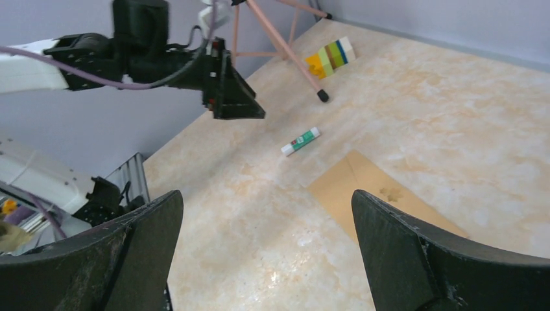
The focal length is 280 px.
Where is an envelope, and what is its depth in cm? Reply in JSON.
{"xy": [354, 174], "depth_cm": 47.3}
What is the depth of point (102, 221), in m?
0.558
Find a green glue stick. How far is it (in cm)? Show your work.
Pixel: (312, 134)
Endpoints: (282, 153), (317, 131)
Apparent span = sqrt((317 - 282)^2 + (153 - 131)^2) = 41 px
Real span: about 8.2 cm
Distance = focal length * real span / apparent span = 280 * 8.2 / 41 = 56.0 cm
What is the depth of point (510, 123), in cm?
40.5
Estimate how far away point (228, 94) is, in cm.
42.1
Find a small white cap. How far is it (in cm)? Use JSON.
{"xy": [287, 149], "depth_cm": 56.3}
